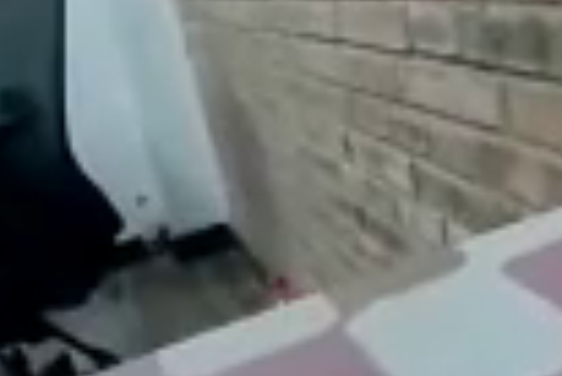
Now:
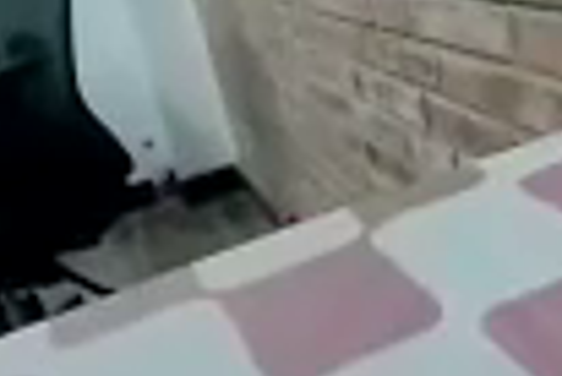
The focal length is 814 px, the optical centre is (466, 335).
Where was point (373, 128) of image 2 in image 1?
[364, 192]
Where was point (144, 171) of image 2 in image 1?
[135, 228]
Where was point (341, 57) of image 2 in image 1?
[331, 120]
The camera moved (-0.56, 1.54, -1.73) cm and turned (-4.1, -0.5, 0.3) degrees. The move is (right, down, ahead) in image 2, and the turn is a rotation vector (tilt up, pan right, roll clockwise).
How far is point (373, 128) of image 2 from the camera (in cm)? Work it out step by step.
Same point in image 1: (364, 192)
Lens distortion: small
Corrected for the turn = (364, 192) rotated by (4.1, 0.5, -0.3) degrees = (369, 132)
Disparity in x = 369 - 373 = -4 px, too small to triangulate
Estimated depth ≈ 117.8 cm
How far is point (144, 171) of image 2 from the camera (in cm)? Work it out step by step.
Same point in image 1: (135, 228)
Lens distortion: too large to triangulate
Estimated depth ≈ 257.0 cm
